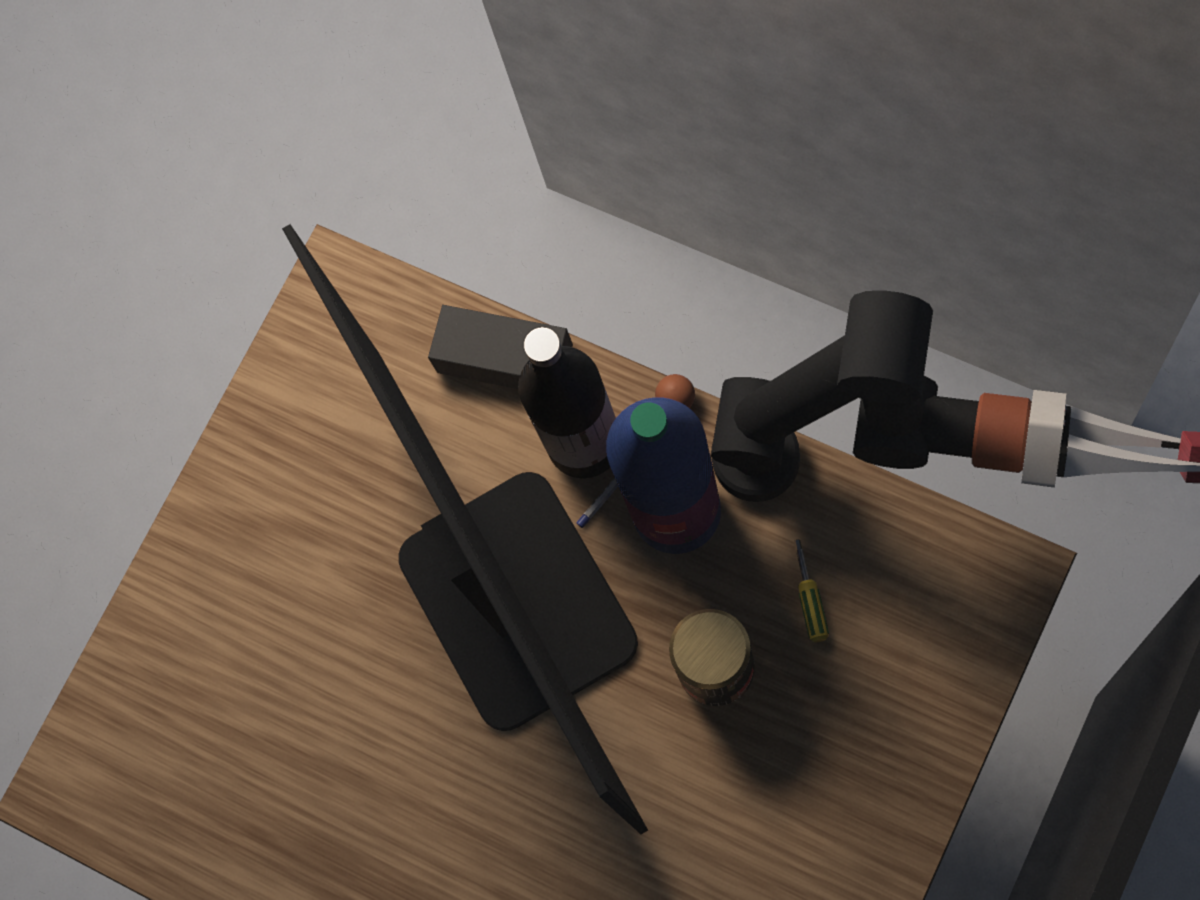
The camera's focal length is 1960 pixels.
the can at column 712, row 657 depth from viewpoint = 1.8 meters.
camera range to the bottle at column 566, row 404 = 1.7 meters.
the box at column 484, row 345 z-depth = 1.9 meters.
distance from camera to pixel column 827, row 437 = 2.6 meters.
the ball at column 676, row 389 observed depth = 1.9 meters.
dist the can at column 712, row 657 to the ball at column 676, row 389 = 0.3 meters.
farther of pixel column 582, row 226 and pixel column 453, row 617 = Pixel column 582, row 226.
